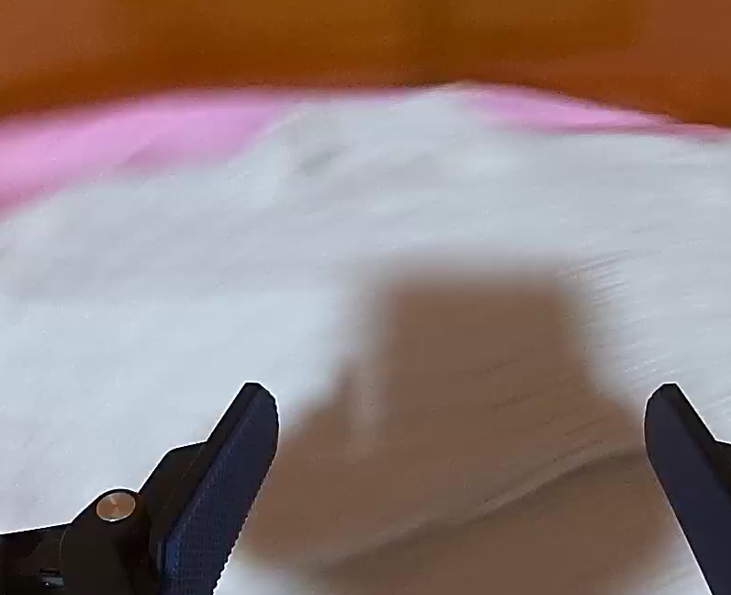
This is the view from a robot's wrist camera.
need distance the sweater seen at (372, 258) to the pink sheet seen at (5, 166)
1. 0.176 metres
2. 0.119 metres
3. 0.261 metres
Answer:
3
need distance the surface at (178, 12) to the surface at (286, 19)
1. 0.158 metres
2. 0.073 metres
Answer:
2
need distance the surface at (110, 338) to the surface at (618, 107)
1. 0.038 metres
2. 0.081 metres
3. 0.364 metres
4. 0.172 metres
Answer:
3
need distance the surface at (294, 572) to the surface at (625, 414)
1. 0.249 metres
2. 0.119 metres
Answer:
2
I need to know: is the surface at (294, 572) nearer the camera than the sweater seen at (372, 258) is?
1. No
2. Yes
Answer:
2
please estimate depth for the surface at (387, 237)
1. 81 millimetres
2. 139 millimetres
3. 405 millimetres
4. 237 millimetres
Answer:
4
